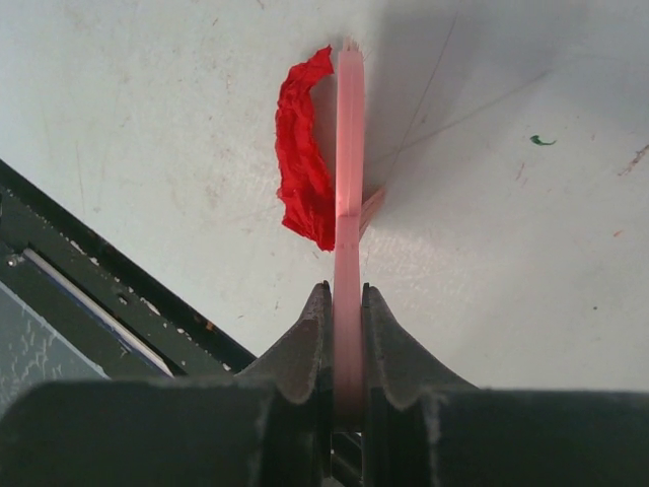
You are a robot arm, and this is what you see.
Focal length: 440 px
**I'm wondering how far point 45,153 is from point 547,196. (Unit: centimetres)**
42.3 cm

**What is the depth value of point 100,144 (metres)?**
0.378 m

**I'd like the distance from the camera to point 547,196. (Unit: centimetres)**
22.8 cm

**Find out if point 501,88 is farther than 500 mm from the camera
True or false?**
False

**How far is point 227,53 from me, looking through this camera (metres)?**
0.295 m

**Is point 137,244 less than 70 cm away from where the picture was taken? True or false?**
True

